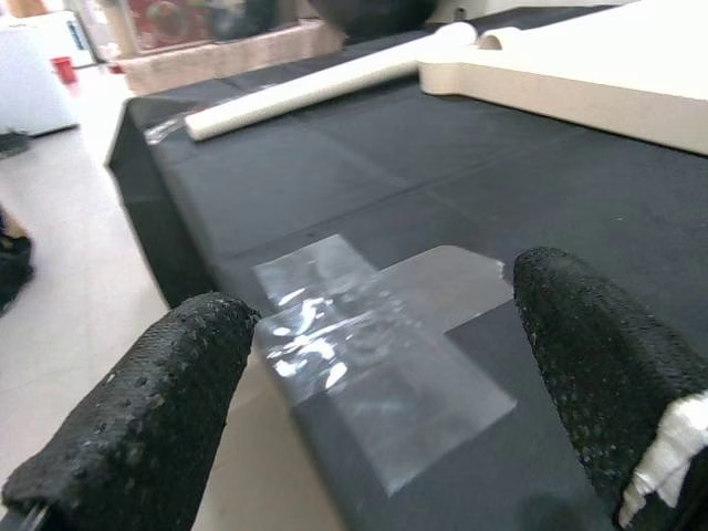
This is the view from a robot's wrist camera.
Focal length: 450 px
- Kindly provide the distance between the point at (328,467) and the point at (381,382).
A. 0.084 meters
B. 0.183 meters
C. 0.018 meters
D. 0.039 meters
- D
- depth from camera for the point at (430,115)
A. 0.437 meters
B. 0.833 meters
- A
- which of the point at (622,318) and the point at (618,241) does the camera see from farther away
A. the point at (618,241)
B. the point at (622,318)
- A
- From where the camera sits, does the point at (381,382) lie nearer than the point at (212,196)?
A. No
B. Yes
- B
